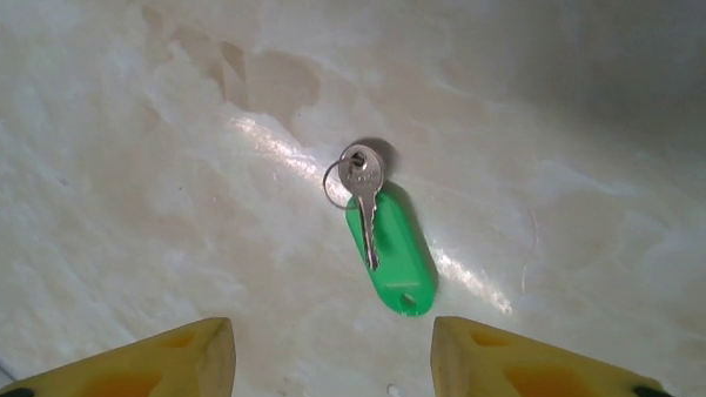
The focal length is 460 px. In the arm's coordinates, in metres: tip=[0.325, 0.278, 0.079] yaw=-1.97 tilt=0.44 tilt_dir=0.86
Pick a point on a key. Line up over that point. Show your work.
Key: at (365, 208)
Where the gripper would land: (416, 212)
Offset right in the picture ≈ -0.015 m
Offset up in the picture ≈ 0.000 m
Picture right, in the arm's axes = (cos(yaw), sin(yaw)) = (cos(-1.97), sin(-1.97)) = (-0.389, -0.921)
Picture up, in the arm's axes = (-sin(yaw), cos(yaw)) = (0.921, -0.389)
Move = offset right · picture right + offset up · picture up = -0.015 · (-0.389, -0.921) + 0.000 · (0.921, -0.389) = (0.006, 0.014) m
Target = tip + move = (0.325, 0.278) + (0.006, 0.014) = (0.331, 0.292) m
Length of the move = √(0.006² + 0.014²) = 0.015 m
Already lined up (within 0.02 m)? 0.015 < 0.02, so yes
